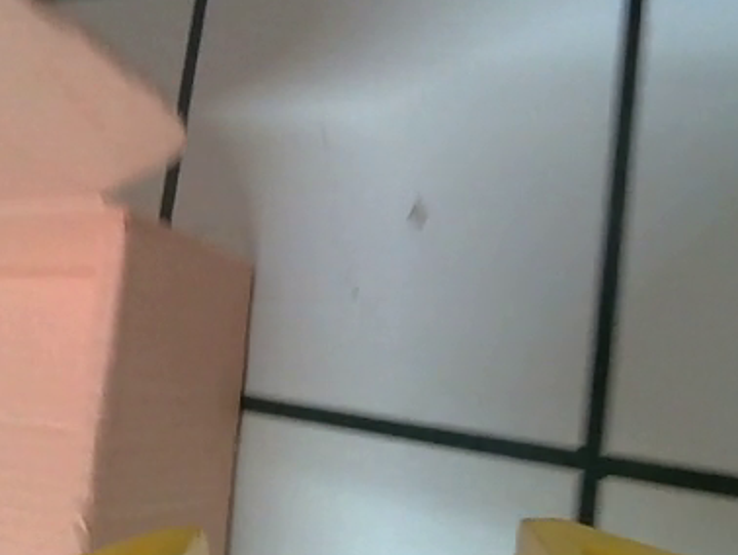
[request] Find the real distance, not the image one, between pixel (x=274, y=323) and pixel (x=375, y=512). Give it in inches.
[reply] Roughly 1.7 in
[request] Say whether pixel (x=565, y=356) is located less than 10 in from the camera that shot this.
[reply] Yes
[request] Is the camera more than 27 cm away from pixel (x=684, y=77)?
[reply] No
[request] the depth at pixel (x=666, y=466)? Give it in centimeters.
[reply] Roughly 12.8 cm
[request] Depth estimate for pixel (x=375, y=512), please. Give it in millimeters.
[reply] Roughly 147 mm
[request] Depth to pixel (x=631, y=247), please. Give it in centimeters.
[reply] Roughly 13.6 cm
